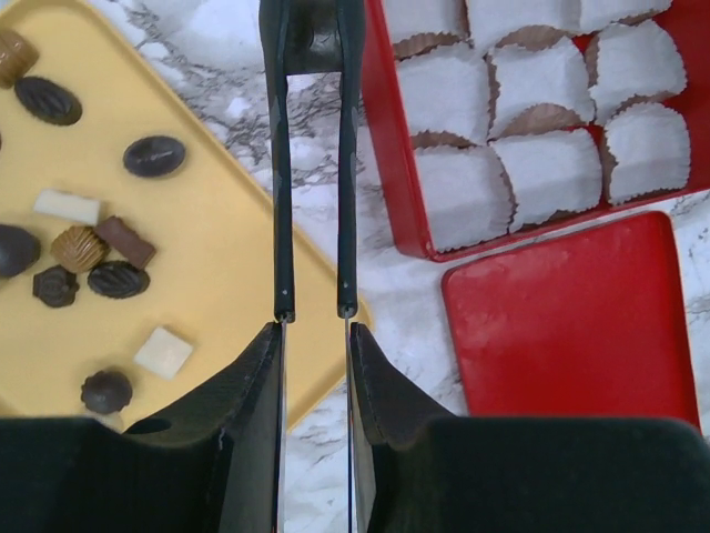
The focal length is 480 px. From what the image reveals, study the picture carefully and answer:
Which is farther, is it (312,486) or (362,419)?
(312,486)

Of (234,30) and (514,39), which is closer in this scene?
(234,30)

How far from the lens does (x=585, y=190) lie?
0.376 meters

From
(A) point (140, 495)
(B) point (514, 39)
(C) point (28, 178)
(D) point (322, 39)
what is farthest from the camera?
(B) point (514, 39)

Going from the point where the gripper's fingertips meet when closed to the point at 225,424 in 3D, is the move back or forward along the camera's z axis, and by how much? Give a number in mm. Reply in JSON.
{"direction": "back", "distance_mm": 76}

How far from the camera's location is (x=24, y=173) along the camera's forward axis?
0.290 m

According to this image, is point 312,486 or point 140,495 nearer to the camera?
point 140,495

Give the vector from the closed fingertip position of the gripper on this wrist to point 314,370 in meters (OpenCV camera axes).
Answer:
(-0.017, 0.054, 0.195)

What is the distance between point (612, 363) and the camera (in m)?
0.402

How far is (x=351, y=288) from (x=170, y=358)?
0.676 ft

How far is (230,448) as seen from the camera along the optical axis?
0.059 metres

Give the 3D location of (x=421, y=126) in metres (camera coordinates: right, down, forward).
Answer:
(0.045, -0.096, 0.333)

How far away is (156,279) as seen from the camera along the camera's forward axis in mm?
314

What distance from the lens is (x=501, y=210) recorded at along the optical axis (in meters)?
0.355

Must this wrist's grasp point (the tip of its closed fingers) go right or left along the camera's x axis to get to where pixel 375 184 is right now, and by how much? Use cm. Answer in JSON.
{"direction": "right", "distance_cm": 2.6}

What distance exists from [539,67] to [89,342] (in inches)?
14.30

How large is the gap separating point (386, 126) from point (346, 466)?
0.807 feet

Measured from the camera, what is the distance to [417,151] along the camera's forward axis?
33.3 centimetres

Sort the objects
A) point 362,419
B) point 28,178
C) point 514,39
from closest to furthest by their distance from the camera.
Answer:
point 362,419
point 28,178
point 514,39

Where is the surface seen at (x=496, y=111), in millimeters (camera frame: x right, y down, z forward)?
(99, -108, 339)

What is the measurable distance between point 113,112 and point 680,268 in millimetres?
445

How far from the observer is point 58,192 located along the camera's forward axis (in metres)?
0.279

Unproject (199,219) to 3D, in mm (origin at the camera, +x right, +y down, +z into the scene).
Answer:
(-104, -31, 316)

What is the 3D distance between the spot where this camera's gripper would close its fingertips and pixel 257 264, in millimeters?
189

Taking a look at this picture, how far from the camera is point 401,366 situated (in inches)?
14.24

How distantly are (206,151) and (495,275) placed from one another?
0.227 meters

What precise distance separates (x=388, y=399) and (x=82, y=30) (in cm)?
31.7
